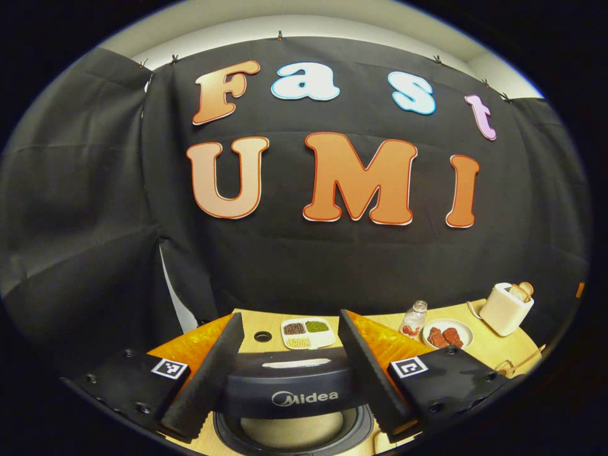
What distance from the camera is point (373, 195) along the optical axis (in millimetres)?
592

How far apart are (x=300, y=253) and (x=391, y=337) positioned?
0.57 metres

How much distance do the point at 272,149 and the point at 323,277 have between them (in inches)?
20.12

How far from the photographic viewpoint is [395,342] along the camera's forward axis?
0.303 feet

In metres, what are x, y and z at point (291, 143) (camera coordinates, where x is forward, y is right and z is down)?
(0.580, -0.034, -0.299)

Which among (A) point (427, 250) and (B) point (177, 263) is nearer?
(A) point (427, 250)

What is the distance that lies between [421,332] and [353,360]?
0.61 metres

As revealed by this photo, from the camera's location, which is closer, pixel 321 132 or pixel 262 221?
pixel 321 132

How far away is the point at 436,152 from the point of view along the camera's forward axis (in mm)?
521

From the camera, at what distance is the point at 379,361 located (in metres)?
0.08

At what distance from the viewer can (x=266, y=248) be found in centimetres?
67.3

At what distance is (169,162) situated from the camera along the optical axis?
2.145ft

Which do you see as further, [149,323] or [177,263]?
[177,263]

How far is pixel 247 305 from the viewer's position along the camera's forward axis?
2.510 feet

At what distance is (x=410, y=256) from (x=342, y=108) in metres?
0.60

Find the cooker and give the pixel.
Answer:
(294, 405)

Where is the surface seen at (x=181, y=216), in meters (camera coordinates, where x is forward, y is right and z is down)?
(0.726, -0.503, -0.054)

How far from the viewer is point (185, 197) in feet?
2.33
